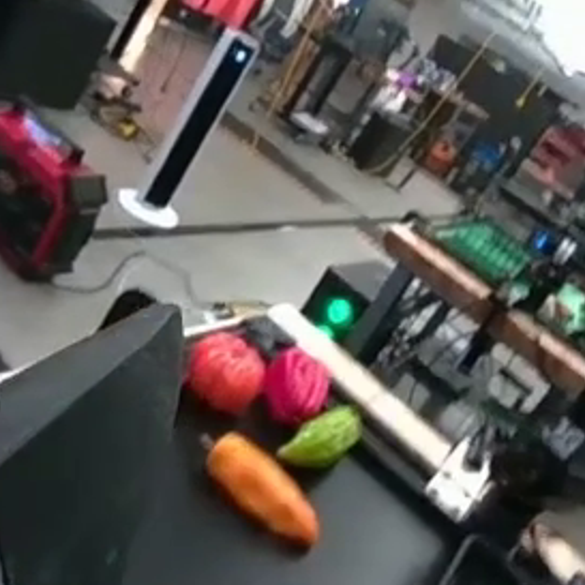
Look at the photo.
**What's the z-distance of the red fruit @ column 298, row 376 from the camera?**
75.8 cm

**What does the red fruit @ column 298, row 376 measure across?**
6.8 cm

